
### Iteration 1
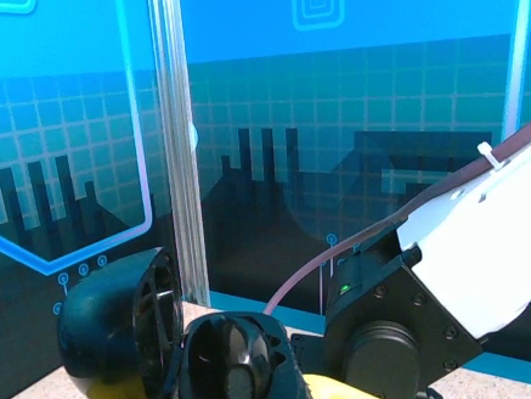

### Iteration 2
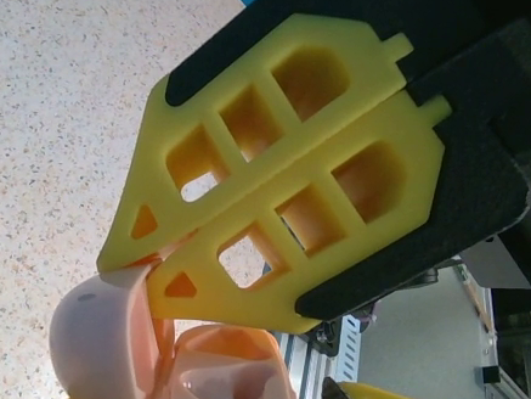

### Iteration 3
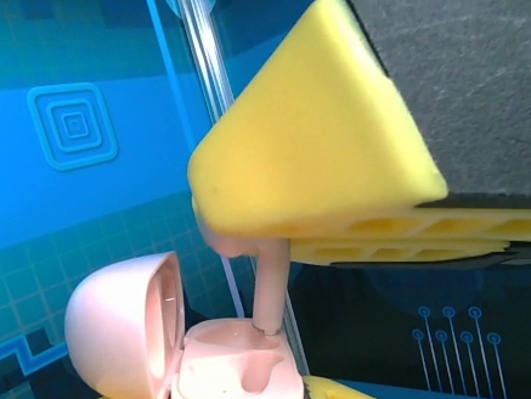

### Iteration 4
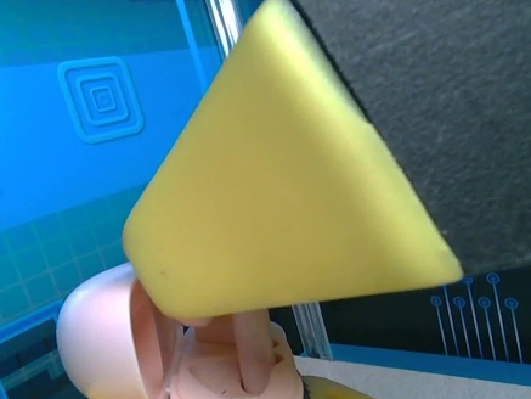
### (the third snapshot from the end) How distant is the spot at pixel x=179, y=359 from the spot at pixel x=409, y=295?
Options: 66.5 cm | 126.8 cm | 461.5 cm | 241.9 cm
66.5 cm

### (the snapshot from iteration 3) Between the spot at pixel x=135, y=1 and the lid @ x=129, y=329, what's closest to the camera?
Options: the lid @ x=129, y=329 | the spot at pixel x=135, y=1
the lid @ x=129, y=329

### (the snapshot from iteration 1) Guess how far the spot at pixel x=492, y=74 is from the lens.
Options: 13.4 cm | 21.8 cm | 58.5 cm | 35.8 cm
58.5 cm

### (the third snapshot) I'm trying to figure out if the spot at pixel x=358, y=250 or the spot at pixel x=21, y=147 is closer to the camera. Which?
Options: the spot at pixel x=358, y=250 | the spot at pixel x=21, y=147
the spot at pixel x=358, y=250

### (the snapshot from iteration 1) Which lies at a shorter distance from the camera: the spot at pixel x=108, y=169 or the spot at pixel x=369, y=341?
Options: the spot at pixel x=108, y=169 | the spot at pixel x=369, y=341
the spot at pixel x=369, y=341

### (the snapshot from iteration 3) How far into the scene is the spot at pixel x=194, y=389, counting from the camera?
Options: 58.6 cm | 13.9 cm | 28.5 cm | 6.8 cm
6.8 cm

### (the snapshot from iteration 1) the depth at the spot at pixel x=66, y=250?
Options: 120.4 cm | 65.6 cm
65.6 cm

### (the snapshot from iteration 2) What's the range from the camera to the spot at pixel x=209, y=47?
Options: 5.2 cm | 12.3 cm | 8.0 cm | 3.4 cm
8.0 cm

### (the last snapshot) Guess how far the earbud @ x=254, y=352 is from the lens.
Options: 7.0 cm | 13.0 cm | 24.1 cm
7.0 cm

